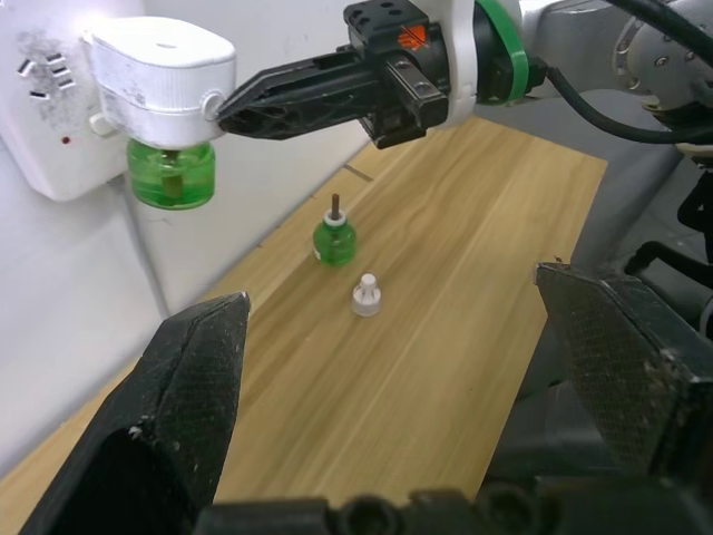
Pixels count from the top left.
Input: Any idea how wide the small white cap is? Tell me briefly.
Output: 1.0 inches or so.
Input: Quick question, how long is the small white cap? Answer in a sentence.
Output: It comes to about 1.5 inches.
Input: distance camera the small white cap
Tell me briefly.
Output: 15.2 inches, roughly.
